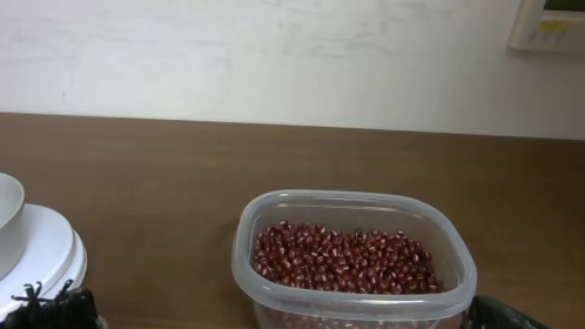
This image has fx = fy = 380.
What's the range from the camera to the tub seen at (352, 301)? -> Around 220 millimeters
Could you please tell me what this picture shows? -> It shows a clear plastic container of dark red beans on a brown surface, with part of a white bowl-like object at the left edge.
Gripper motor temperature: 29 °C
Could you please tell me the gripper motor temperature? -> The gripper motor temperature is 29 °C.
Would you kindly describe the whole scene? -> A translucent plastic container holding many shiny, dark red beans sits on a brown wood-like surface in front of a pale wall. At the left are a white bowl-like object and a round white base, partly out of view, and a white device is on the wall at the upper right. Black gripper parts show at the lower left and lower right.
